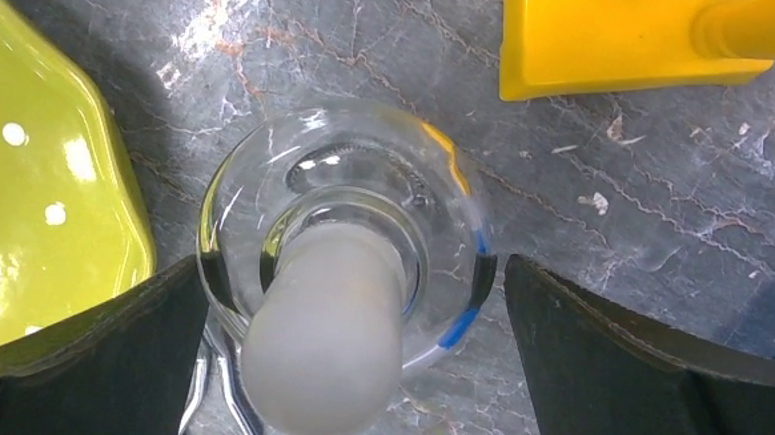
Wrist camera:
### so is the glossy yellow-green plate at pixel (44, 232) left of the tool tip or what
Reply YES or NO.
YES.

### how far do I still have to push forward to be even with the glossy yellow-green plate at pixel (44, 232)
Estimated 2.4 centimeters.

